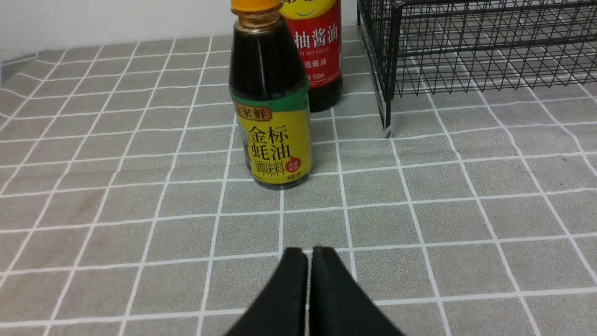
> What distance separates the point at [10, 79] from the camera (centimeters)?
52.6 cm
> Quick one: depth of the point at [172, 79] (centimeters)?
49.4 cm
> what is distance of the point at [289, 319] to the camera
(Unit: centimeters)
7.9 cm
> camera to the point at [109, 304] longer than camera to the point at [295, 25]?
no
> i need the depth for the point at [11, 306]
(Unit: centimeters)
27.6 cm
